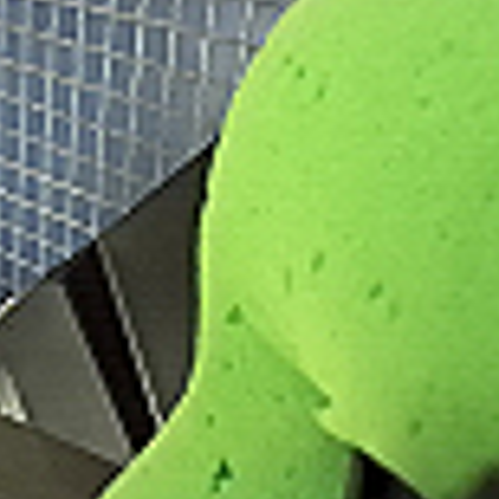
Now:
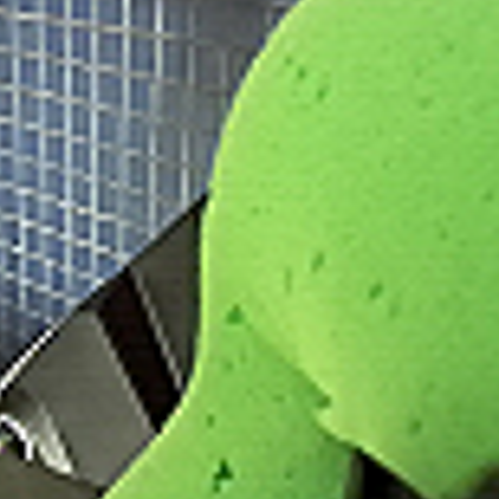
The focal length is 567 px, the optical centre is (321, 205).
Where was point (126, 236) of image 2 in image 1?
[99, 212]
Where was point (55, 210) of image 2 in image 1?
[35, 184]
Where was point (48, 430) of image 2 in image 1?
[9, 391]
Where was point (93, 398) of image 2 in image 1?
[54, 363]
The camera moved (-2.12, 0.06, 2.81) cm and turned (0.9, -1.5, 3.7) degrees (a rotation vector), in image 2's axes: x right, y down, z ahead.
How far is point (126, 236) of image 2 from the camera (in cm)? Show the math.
In image 1: (99, 212)
Lens distortion: small
Corrected for the turn = (99, 212) rotated by (-0.9, 1.5, -3.7) degrees = (117, 234)
Shift in x = 117 - 126 = -9 px, too small to triangulate
Depth by eye ≈ 80.3 cm
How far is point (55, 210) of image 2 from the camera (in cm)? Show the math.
In image 1: (35, 184)
Lens distortion: small
Corrected for the turn = (35, 184) rotated by (-0.9, 1.5, -3.7) degrees = (53, 211)
Shift in x = 53 - 55 = -2 px, too small to triangulate
Depth by eye ≈ 86.3 cm
